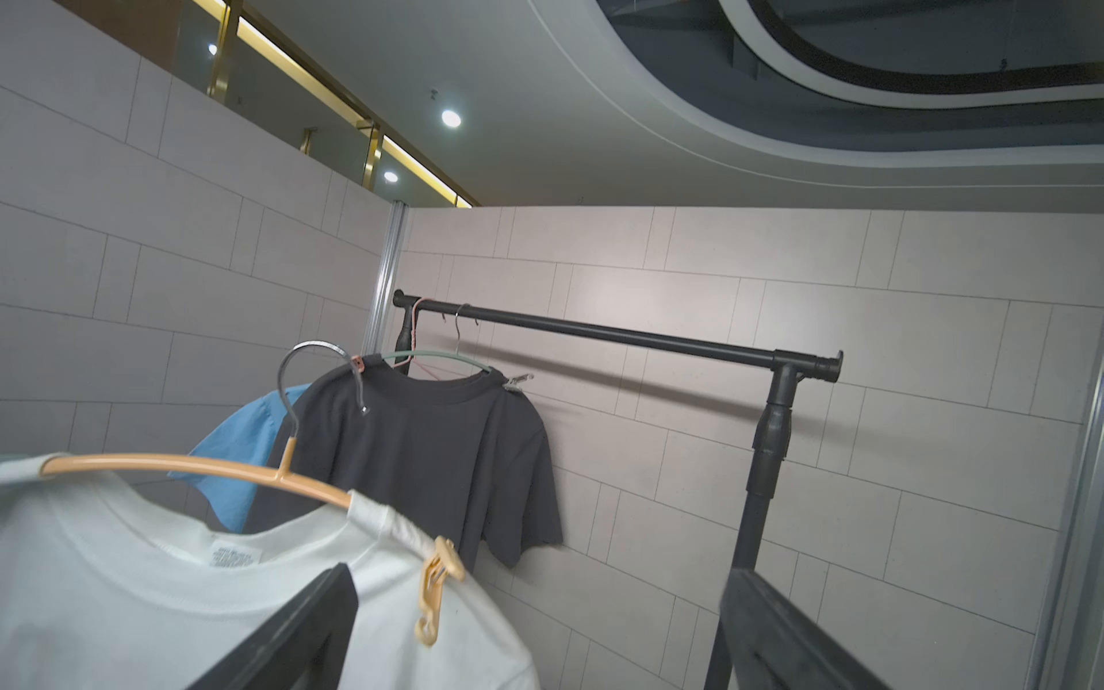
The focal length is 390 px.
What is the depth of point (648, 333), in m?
0.482
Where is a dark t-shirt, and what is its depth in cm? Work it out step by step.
Position in the image: (443, 453)
Opposite edges: (318, 378), (558, 510)
Size in the image = sqrt((558 - 318)^2 + (510 - 378)^2) = 274 px
True size ≈ 43.9 cm
Distance from the camera = focal length * true size / size in the image = 390 * 43.9 / 274 = 62.5 cm
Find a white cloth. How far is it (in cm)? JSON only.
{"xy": [121, 609], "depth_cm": 23.0}
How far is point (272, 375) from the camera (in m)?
0.788
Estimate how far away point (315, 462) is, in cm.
51.6
